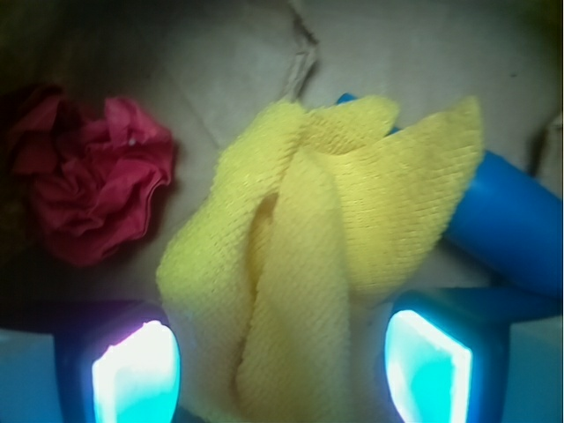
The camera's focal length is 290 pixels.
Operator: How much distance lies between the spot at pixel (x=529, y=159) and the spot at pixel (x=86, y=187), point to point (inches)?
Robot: Approx. 5.7 inches.
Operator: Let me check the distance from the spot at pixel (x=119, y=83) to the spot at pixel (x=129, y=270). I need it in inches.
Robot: Approx. 2.8 inches.
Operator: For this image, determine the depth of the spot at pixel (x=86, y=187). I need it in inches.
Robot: Approx. 3.5 inches.
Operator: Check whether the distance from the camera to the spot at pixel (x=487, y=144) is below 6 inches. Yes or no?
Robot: Yes.
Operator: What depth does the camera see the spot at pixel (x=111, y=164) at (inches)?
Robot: Approx. 3.5 inches.
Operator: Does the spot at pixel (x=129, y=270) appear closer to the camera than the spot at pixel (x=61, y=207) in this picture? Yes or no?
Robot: No.
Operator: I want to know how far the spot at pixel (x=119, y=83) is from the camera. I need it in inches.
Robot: Approx. 4.2 inches.
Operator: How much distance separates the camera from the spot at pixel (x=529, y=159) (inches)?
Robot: Approx. 3.6 inches.
